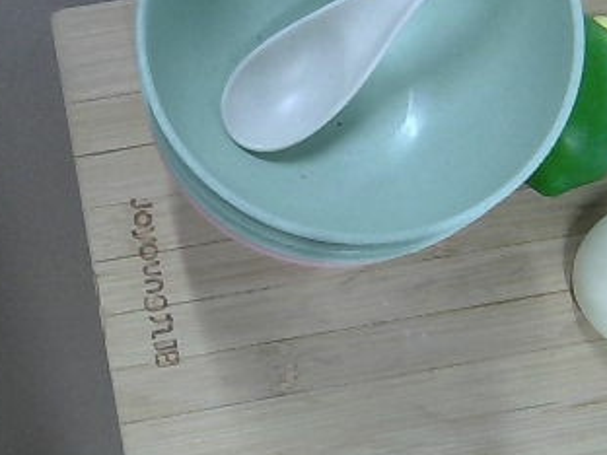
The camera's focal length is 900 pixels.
How far does the surface at [273, 45] sit from the surface at [306, 294]? Use a full sentence.
The Euclidean distance from the surface at [306, 294] to the surface at [273, 45] measures 10.9 centimetres.
Find the depth of the surface at [160, 409]. Use a full sentence.
The surface at [160, 409] lies at roughly 36.1 centimetres from the camera.
Is the surface at [306, 294] further back in the scene than the surface at [442, 127]? Answer yes or no.
Yes.
Is the surface at [238, 265] at a shallower depth than the surface at [516, 142]? Answer yes or no.
No.
the surface at [273, 45] further than 40 centimetres from cam
Answer yes or no.
No.
